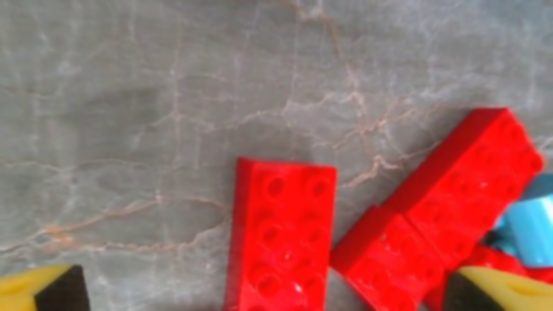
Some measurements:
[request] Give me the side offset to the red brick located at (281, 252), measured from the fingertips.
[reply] Right by 0.5 centimetres.
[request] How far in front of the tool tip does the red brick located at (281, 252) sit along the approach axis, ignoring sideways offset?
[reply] 4.7 centimetres.
